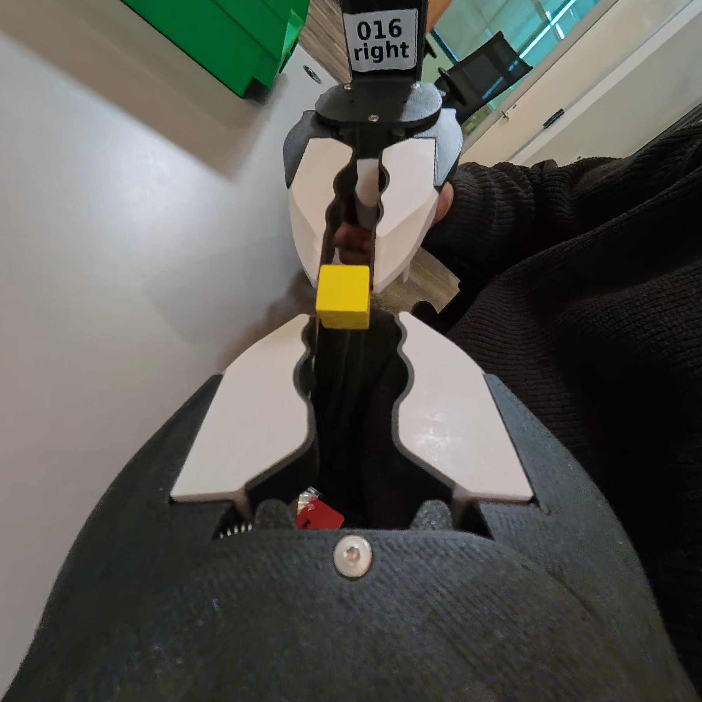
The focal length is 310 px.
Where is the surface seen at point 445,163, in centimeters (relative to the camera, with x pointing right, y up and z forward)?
(4.6, 9.2, 14.8)

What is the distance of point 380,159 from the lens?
15.5 cm

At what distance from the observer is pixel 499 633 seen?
4.3 cm

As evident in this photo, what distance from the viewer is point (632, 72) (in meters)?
2.045

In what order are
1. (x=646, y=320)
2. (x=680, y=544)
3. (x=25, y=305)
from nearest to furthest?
(x=25, y=305) → (x=680, y=544) → (x=646, y=320)

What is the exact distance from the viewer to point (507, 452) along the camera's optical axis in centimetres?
7.0

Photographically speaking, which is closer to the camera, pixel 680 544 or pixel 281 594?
pixel 281 594

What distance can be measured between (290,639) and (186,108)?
0.335m

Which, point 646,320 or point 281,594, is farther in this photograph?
point 646,320

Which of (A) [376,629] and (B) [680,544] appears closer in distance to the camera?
(A) [376,629]

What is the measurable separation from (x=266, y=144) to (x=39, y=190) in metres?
0.206

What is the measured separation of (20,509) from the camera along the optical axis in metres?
0.105

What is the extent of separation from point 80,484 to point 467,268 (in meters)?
0.388

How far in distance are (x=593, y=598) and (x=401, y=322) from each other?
0.086 m

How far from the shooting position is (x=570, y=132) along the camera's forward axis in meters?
2.336

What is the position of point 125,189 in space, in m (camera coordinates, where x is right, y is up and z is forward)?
(-0.129, 0.094, 0.181)

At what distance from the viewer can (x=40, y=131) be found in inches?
6.47

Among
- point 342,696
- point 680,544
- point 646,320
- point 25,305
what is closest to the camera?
point 342,696

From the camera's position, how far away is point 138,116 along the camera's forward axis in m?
0.212

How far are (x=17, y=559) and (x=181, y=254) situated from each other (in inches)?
5.76

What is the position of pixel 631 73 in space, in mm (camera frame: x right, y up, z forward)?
(1935, 1920, 2045)

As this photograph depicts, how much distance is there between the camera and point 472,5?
12.619 feet

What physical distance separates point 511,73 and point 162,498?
232.9cm
